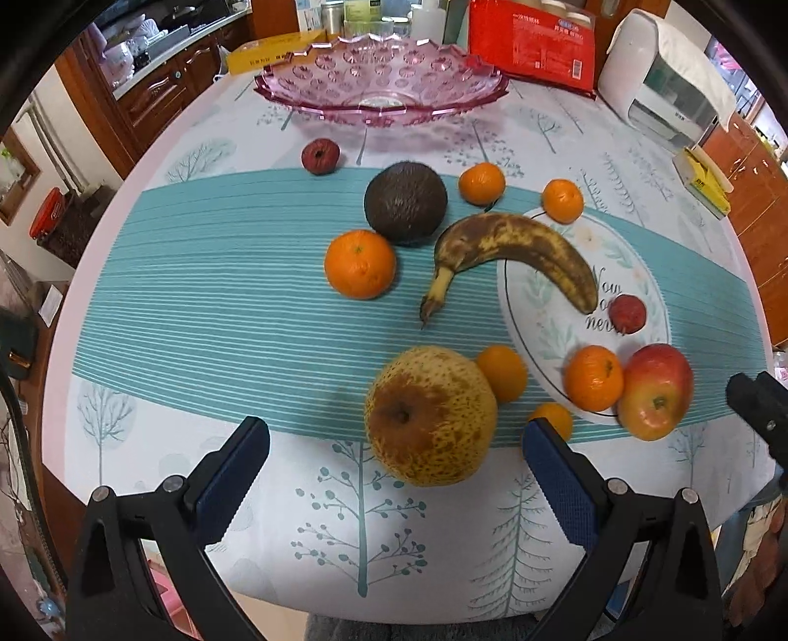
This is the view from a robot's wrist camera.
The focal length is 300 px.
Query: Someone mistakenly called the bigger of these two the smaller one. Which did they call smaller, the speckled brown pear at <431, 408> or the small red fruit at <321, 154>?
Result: the speckled brown pear
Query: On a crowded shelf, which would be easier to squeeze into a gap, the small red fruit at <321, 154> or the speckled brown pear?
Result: the small red fruit
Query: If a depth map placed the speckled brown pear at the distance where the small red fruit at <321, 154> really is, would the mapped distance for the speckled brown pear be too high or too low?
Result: too high
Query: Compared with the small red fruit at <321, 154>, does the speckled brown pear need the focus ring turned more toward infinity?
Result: no
